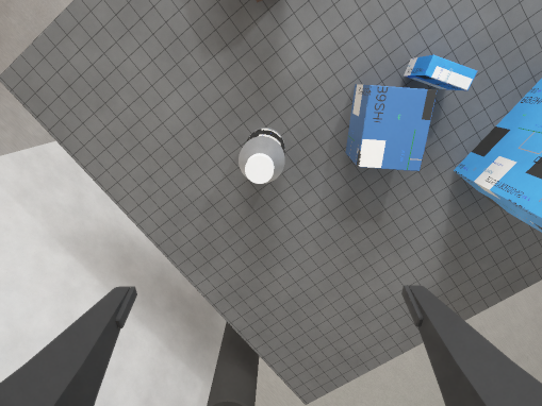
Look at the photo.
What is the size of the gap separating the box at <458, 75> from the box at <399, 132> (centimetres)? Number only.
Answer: 1
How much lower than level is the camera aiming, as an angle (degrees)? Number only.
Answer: 70
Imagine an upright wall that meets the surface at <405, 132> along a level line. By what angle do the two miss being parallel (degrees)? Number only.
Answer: 90
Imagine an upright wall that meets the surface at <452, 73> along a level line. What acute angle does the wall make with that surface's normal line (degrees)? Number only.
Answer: 0
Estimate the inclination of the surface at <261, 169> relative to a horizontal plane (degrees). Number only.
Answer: 0
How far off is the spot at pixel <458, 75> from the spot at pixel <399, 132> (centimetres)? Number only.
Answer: 9
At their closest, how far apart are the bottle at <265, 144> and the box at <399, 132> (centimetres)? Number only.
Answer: 9
